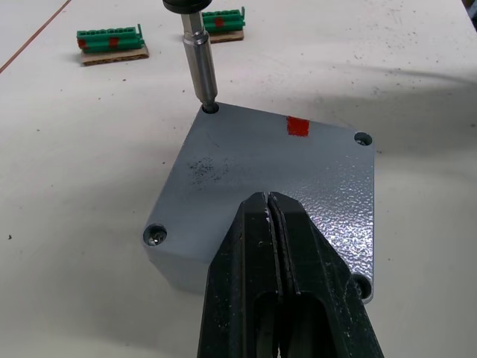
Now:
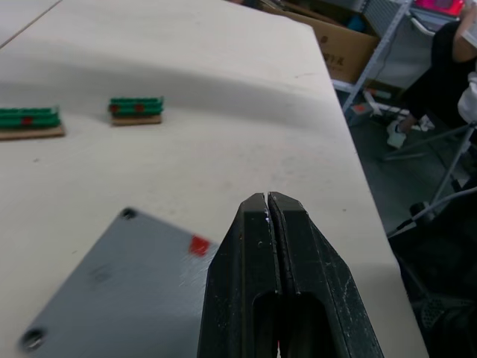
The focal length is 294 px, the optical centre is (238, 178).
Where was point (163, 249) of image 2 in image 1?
[258, 132]
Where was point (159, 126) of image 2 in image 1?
[242, 41]
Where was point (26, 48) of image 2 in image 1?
out of view
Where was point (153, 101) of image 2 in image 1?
[233, 14]
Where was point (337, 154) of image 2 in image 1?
[463, 58]
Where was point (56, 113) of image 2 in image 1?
[139, 33]
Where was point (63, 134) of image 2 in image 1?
[147, 55]
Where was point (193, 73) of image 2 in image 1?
out of view
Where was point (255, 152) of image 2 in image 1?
[353, 61]
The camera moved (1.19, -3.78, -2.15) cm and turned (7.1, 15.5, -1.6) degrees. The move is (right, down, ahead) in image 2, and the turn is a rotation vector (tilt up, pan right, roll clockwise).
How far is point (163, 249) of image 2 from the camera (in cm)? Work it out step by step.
Same point in image 1: (258, 132)
Lens distortion: small
With the camera's turn undone = (258, 132) rotated by (-7.1, -15.5, 1.6) degrees = (179, 168)
Parallax in y = 168 − 249 = -81 px
Pixels from centre = 168 − 178 = -10 px
Depth = (focal length × move down − pixels from centre × move ahead) / parallax = (294 × (-3.78) − (-10) × (-2.15)) / (-81) = (-1111.32 − 21.5) / (-81) = -1132.82 / (-81) = 14.0 cm
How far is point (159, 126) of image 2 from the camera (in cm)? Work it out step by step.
Same point in image 1: (242, 41)
Lens distortion: small
With the camera's turn undone = (242, 41) rotated by (-7.1, -15.5, 1.6) degrees = (166, 79)
Parallax in y = 79 − 126 = -47 px
Pixels from centre = 79 − 178 = -99 px
Depth = (focal length × move down − pixels from centre × move ahead) / parallax = (294 × (-3.78) − (-99) × (-2.15)) / (-47) = (-1111.32 − 212.85) / (-47) = -1324.17 / (-47) = 28.2 cm
